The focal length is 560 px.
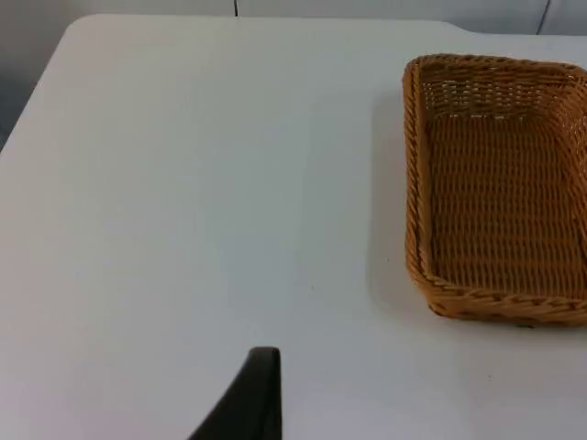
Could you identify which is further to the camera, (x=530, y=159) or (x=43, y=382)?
(x=530, y=159)

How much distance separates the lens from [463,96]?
59.0 centimetres

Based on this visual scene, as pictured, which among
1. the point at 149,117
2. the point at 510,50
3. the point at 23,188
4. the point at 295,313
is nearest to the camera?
the point at 295,313

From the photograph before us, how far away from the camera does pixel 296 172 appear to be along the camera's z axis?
0.562 meters

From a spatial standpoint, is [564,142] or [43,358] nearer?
[43,358]

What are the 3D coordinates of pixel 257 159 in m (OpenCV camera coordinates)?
(-0.041, -0.073, 0.575)

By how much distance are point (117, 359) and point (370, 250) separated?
22.7 centimetres

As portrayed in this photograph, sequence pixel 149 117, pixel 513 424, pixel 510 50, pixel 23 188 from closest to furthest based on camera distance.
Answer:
pixel 513 424 → pixel 23 188 → pixel 149 117 → pixel 510 50

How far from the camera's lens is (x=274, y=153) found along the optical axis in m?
0.580

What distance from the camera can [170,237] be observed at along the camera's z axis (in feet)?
1.663

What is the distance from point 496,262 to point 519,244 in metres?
0.030

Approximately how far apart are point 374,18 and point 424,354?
489 millimetres

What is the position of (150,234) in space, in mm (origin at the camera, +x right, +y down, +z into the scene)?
(-132, 4, 510)

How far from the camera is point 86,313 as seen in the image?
45.6 cm

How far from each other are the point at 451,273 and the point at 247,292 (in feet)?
0.563

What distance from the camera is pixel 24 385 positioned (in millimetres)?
417

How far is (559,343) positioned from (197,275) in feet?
0.975

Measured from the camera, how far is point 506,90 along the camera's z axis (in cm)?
58.0

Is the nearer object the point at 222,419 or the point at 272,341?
the point at 222,419

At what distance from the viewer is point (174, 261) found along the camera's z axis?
0.491m

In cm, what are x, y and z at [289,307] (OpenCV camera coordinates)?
(-0.6, 6.4, 46.2)

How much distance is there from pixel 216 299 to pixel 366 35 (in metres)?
0.428

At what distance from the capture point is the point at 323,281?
478 mm
